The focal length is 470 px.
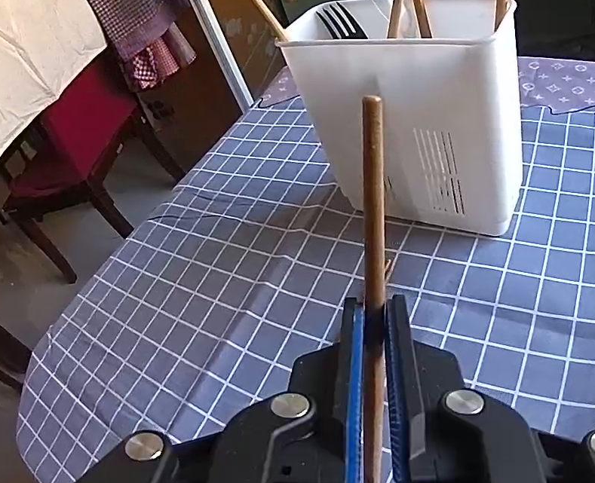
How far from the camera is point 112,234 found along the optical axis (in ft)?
5.932

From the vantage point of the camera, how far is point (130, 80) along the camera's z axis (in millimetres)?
1437

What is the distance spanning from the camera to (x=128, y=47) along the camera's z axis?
4.034 feet

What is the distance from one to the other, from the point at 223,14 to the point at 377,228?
4.637 ft

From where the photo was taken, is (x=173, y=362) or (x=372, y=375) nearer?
(x=372, y=375)

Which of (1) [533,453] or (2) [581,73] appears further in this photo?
(2) [581,73]

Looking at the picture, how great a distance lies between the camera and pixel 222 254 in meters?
0.406

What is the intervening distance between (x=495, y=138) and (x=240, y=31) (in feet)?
4.532

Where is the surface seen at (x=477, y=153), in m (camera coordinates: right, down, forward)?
(0.105, -0.051, 0.255)

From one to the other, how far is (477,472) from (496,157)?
0.736 ft

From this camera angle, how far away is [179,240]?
1.453 ft

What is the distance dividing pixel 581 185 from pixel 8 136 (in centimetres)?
113.6

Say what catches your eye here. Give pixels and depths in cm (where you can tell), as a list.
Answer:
- white utensil caddy (431, 114): 25.1 cm
- wooden chopstick (372, 234)
- black fork (345, 19): 29.4 cm

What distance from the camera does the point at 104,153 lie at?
4.575 ft

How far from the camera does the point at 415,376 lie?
0.284 feet

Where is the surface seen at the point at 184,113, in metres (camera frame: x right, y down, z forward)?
(-0.411, -0.445, 1.577)

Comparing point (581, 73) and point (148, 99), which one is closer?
point (581, 73)

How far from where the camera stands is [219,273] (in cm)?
39.2
